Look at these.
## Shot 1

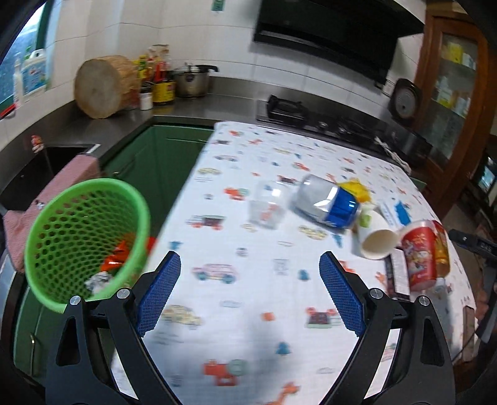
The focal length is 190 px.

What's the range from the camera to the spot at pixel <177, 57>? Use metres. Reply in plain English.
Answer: Looks like 0.903 m.
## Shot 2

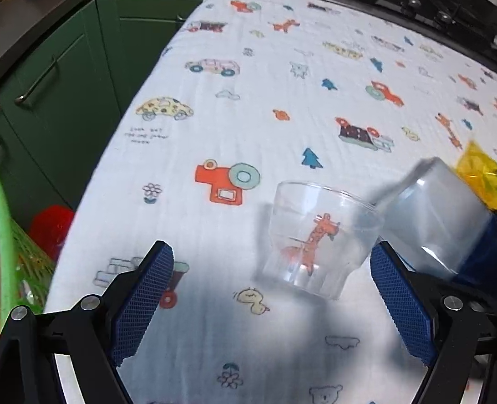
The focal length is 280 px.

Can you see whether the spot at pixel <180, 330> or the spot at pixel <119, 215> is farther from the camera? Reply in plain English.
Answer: The spot at pixel <119, 215> lies farther out.
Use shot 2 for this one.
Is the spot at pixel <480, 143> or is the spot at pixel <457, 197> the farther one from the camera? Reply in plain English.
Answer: The spot at pixel <480, 143> is further away.
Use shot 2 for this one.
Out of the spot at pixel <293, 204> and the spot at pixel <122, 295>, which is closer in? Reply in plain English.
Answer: It looks like the spot at pixel <122, 295> is nearer.
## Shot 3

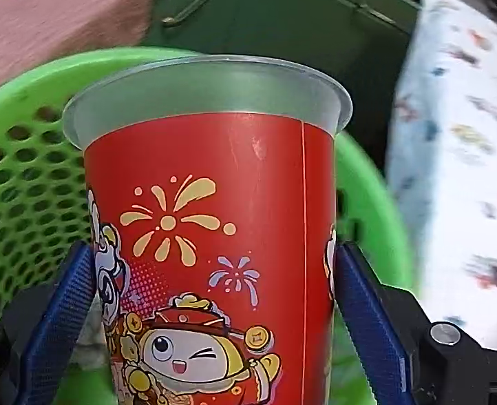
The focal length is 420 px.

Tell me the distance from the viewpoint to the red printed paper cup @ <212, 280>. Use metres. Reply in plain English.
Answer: It's about 0.094 m away.
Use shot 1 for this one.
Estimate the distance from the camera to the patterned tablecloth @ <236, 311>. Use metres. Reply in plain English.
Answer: 0.195 m, roughly.
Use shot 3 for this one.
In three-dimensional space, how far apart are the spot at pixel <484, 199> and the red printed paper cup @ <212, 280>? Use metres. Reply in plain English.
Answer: 0.291 m or so.
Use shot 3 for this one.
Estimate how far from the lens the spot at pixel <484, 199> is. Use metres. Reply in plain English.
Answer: Its depth is about 0.307 m.
